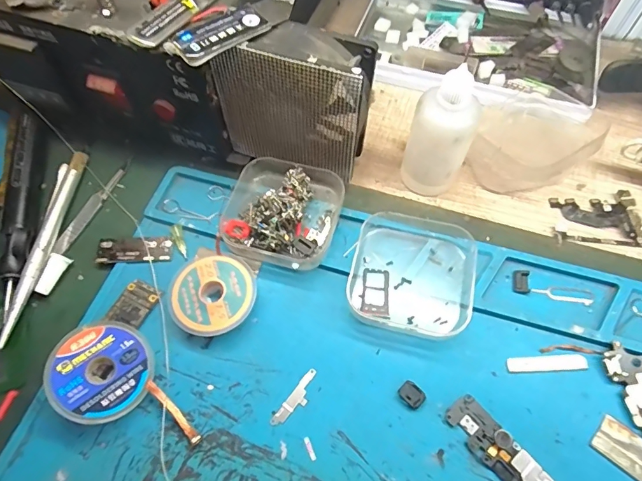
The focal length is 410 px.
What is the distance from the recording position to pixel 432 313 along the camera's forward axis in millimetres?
217

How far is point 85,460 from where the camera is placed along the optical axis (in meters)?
0.19

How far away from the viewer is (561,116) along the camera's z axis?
276 mm

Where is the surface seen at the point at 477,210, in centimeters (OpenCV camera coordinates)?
(9.8, -1.9, 25.7)

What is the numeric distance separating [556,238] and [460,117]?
0.10 m

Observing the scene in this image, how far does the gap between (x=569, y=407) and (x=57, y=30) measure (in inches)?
12.59

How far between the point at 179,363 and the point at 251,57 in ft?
0.52

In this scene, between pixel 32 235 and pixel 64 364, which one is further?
pixel 32 235

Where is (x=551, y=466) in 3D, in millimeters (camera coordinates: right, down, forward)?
(106, 103, 189)

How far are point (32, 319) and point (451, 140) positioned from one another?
0.25 metres

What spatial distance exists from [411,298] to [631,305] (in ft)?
0.38

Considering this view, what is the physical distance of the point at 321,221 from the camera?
0.24 metres

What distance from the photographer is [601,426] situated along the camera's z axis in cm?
19.4

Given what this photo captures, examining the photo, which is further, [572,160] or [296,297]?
[572,160]

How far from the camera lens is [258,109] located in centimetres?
22.7

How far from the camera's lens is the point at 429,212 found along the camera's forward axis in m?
0.26

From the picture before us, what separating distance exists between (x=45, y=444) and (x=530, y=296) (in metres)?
0.26

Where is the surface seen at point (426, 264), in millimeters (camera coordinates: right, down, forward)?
(59, 14, 232)

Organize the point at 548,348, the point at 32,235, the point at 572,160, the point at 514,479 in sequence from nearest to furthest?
the point at 514,479, the point at 548,348, the point at 32,235, the point at 572,160

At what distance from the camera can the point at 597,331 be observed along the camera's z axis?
0.695ft

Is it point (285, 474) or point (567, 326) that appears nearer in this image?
point (285, 474)

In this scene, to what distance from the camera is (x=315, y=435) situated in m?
0.20

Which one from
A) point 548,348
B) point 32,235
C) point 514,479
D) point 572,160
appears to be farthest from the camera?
point 572,160
